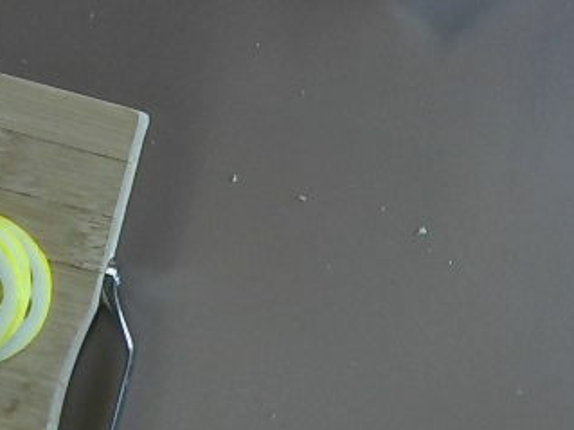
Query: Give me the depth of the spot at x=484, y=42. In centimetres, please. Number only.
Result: 33.8
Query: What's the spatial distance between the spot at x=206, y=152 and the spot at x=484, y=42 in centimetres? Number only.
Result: 12.3
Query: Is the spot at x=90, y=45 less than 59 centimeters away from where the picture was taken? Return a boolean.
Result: True
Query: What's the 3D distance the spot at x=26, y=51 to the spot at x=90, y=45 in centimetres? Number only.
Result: 2.6
